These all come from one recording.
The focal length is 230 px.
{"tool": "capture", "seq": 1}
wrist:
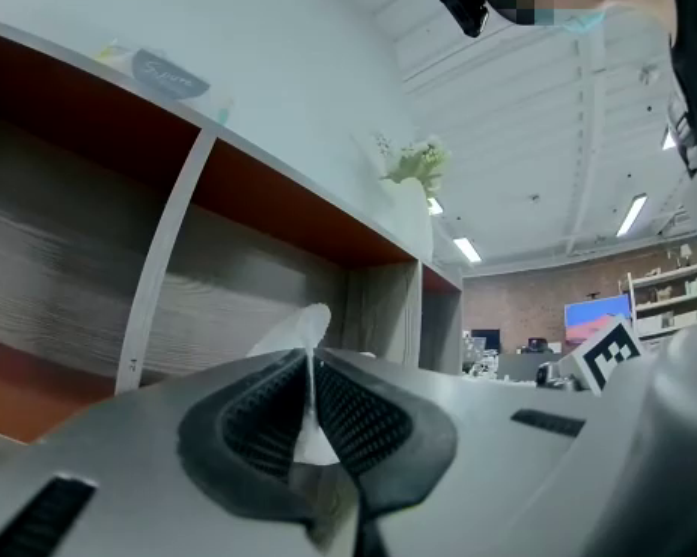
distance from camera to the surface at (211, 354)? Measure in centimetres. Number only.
22.4
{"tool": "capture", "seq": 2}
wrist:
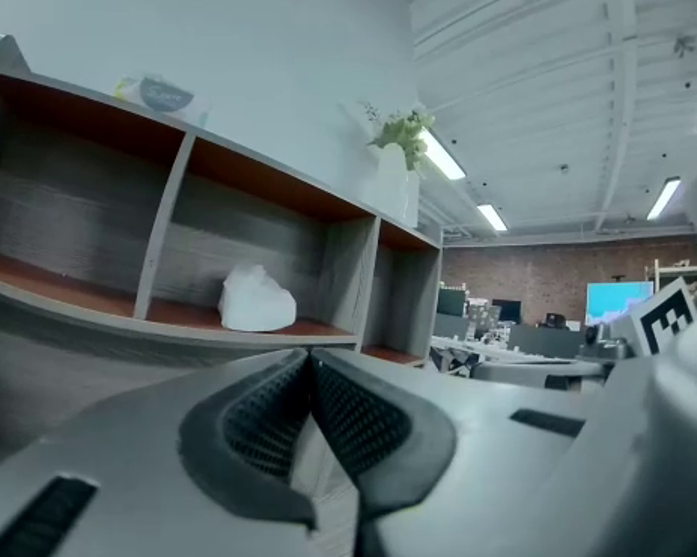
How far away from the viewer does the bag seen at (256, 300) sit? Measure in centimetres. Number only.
26.1
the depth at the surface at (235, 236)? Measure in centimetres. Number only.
34.2
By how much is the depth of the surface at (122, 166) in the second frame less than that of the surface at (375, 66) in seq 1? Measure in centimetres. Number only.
48.0
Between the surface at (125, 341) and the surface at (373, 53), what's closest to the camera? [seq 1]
surface at (125, 341)
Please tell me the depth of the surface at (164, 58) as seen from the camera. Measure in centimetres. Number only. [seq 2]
19.5
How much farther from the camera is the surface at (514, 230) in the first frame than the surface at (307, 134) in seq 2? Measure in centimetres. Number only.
293.7
